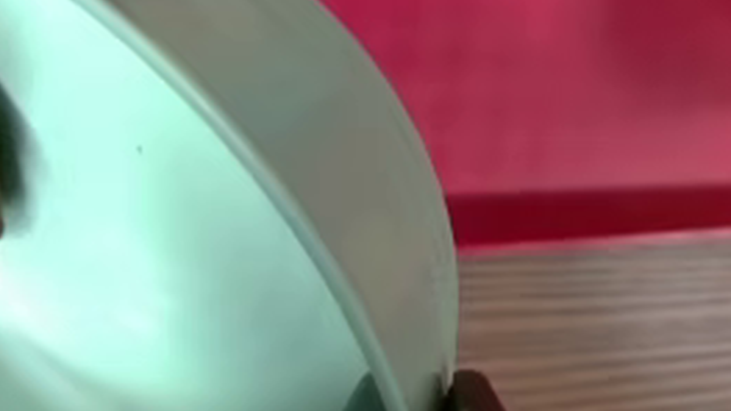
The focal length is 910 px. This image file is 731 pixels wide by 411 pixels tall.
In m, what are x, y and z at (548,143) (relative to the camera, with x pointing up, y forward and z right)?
(0.021, 0.294, 0.061)

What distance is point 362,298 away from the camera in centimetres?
7.8

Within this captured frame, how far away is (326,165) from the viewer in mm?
83

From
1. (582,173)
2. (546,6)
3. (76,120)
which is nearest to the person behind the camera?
(76,120)

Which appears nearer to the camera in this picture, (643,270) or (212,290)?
(212,290)

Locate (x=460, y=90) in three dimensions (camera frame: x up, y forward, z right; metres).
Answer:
(0.036, 0.276, 0.029)

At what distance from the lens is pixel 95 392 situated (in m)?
0.154

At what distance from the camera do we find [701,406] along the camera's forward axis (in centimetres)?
38.4

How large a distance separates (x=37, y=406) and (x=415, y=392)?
0.305ft

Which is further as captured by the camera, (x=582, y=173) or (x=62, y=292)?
(x=582, y=173)

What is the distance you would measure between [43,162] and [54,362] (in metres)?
0.034

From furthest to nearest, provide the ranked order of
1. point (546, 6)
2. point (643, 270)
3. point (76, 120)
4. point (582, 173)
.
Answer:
point (643, 270)
point (582, 173)
point (546, 6)
point (76, 120)

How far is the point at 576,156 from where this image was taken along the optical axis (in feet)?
0.985

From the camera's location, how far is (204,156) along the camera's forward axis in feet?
0.423

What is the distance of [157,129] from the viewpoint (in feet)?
0.427

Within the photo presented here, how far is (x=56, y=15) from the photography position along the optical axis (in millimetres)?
125

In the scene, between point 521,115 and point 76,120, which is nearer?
point 76,120

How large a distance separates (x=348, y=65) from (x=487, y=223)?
0.642ft

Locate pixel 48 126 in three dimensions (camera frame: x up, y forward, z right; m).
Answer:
(0.012, 0.138, -0.047)

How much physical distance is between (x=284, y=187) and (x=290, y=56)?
2.1 cm

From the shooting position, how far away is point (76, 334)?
6.04 inches

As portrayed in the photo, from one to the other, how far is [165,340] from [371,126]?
66mm
